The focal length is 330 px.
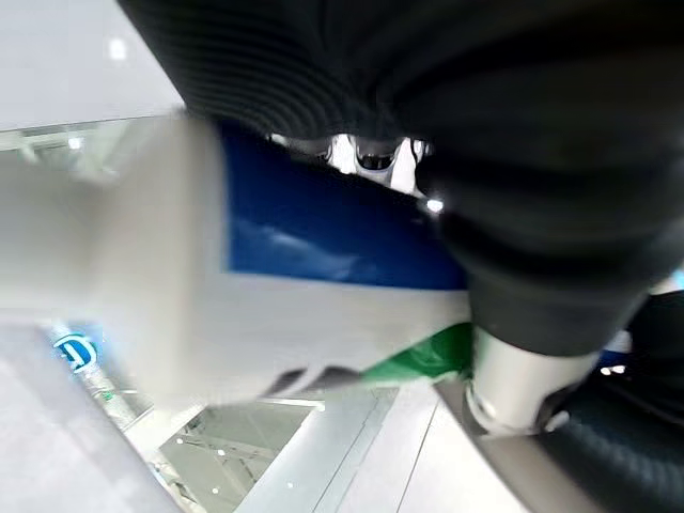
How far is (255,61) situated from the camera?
2.61 inches

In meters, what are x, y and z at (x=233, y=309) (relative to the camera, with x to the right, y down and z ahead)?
(-0.026, 0.007, 0.076)

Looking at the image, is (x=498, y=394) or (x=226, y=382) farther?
(x=498, y=394)

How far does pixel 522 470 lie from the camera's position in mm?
134

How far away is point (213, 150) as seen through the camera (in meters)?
0.068

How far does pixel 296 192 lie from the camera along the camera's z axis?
0.263 ft

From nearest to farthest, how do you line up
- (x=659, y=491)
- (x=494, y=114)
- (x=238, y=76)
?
(x=494, y=114) → (x=238, y=76) → (x=659, y=491)

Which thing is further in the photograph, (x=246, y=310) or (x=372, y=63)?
(x=246, y=310)

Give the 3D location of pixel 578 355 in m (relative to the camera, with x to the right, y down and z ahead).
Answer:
(0.061, 0.021, 0.088)

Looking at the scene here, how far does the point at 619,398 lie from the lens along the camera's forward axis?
126mm

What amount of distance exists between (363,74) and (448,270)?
0.058 meters

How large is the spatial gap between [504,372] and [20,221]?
0.125 metres

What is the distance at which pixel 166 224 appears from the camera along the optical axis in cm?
6.9

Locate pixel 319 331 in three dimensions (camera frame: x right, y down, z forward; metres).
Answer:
(-0.008, 0.014, 0.086)

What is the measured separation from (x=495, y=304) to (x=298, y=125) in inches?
2.61

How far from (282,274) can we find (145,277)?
28 mm

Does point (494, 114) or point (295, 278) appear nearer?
point (494, 114)

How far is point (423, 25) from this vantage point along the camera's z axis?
4.7cm

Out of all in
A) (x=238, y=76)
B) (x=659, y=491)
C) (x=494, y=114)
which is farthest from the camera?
(x=659, y=491)

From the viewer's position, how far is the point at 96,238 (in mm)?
67

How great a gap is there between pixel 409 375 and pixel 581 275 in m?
0.061

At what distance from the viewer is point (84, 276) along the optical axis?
6.7cm
